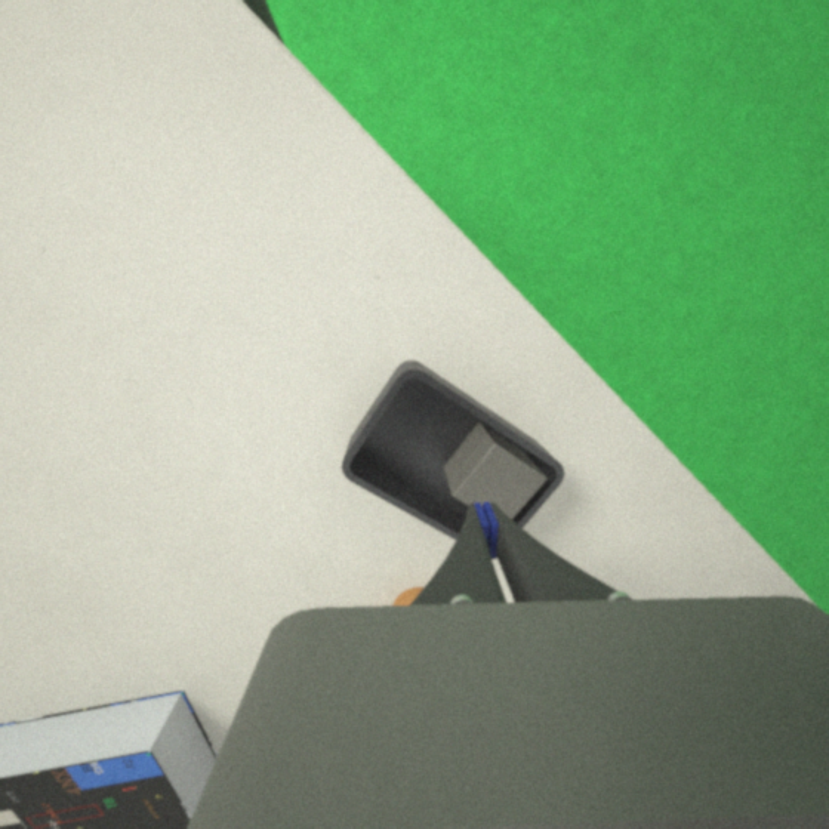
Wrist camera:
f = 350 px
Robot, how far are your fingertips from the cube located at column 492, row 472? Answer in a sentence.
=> Measured at the fingertips, my distance to the cube located at column 492, row 472 is 3.2 cm.
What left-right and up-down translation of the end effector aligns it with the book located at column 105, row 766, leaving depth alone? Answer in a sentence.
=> The alignment correction needed for the book located at column 105, row 766 in the gripper's frame is 20.8 cm left and 18.0 cm down.
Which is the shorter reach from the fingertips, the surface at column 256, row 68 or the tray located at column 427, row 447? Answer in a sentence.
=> From the fingertips, the nearer of the surface at column 256, row 68 and the tray located at column 427, row 447 is the tray located at column 427, row 447.
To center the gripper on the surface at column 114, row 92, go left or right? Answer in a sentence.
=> Compared with the jaws, the surface at column 114, row 92 is off to the left.
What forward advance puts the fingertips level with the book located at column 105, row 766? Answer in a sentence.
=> The remaining forward travel before the fingers are even with the book located at column 105, row 766 is 2.4 cm.
